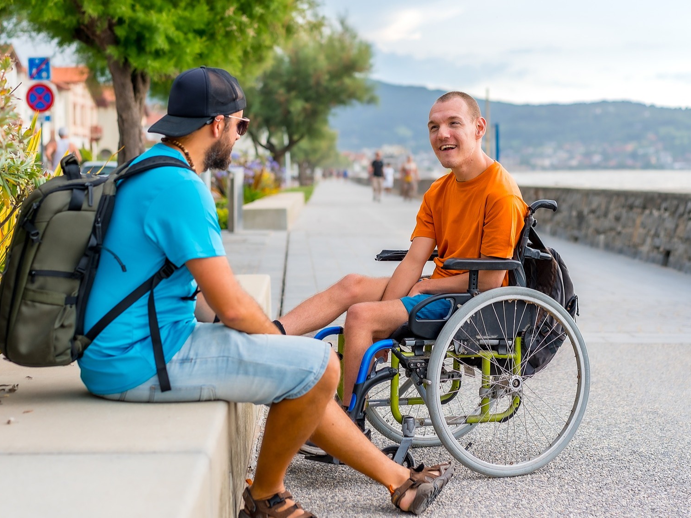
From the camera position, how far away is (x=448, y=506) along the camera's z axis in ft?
10.4

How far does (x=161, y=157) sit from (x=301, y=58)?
140 ft

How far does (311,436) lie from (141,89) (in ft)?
39.4

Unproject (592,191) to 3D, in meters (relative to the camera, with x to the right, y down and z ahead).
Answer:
(4.18, -1.14, 14.65)

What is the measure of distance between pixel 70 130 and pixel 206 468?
68619 millimetres

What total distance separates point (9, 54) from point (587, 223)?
12560 mm

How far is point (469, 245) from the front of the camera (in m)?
3.56

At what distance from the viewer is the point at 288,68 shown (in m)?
44.8

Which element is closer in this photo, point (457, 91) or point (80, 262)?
point (80, 262)

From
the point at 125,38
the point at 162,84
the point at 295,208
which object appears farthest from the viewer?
the point at 295,208

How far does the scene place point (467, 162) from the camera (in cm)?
358

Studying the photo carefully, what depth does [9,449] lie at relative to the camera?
7.30 ft

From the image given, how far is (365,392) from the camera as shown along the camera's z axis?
3264 millimetres

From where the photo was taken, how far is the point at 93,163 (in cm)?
1408

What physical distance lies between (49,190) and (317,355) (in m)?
0.93

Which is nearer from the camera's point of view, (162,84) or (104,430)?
(104,430)

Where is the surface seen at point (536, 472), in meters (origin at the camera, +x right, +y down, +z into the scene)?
(0.79, 0.88, 3.57)

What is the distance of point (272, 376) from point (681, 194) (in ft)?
32.1

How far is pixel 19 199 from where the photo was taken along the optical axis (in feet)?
11.9

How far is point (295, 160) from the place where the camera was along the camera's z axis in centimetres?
7706

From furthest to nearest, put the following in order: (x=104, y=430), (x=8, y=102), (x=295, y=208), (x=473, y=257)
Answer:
(x=295, y=208) > (x=473, y=257) > (x=8, y=102) > (x=104, y=430)

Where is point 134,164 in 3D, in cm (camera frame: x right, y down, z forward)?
(-64, -29, 255)

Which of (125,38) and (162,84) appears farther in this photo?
(162,84)
